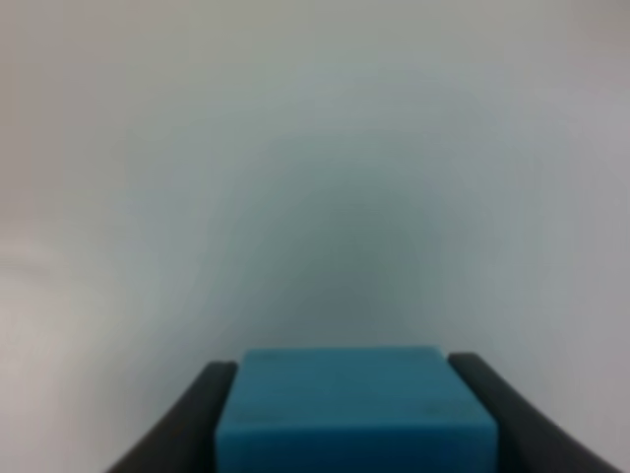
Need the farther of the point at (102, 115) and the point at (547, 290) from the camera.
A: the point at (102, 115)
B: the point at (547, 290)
B
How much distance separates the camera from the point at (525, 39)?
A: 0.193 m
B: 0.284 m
B
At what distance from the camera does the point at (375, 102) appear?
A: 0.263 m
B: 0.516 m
A
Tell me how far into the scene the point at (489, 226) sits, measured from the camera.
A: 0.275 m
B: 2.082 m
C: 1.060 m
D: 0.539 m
A
